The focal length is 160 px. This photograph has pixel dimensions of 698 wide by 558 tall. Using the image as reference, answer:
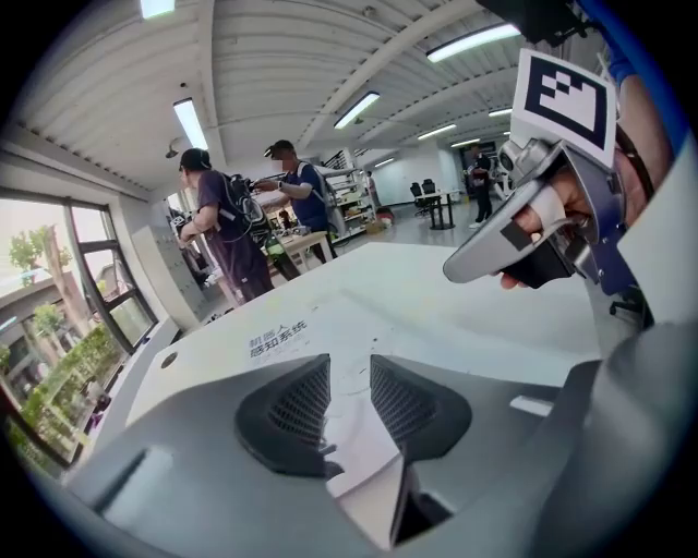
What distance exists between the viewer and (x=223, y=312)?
228.7 centimetres

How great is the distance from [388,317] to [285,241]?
1.59m

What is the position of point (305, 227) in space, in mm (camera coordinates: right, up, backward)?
(-407, 471, -1555)

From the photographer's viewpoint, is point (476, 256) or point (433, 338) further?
point (433, 338)

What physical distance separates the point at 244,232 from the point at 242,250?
10.0 centimetres

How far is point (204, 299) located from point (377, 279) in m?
3.93

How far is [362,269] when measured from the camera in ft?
1.31

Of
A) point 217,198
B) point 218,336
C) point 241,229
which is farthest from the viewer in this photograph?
point 241,229

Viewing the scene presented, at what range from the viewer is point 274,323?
0.915ft

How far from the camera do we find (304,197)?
3.921ft

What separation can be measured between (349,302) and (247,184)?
3.336ft

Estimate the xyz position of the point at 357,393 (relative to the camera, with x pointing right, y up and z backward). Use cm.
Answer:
(0.9, -10.7, -12.8)

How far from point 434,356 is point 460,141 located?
7.36m

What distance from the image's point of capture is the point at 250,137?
7.779 feet

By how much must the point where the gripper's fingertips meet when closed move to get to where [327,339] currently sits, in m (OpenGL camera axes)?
(-0.034, -0.033, -0.098)

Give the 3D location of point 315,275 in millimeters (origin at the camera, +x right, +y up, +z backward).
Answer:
(-87, -1, -448)

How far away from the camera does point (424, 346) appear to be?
161 millimetres

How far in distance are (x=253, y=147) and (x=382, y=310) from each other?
14.344ft

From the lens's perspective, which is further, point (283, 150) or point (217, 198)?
point (283, 150)

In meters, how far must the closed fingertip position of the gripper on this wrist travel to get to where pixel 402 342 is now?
0.09

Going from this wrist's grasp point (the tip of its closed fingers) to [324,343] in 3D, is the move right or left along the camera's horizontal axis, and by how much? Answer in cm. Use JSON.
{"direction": "left", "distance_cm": 3.7}

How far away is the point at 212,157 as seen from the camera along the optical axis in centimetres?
226.9

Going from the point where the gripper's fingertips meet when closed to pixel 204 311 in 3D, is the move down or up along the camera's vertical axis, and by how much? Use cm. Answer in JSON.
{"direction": "down", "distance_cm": 64.3}

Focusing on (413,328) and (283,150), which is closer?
(413,328)

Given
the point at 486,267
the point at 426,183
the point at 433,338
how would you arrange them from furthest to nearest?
1. the point at 426,183
2. the point at 433,338
3. the point at 486,267

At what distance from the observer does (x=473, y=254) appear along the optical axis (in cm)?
10.8

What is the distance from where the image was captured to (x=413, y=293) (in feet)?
0.83
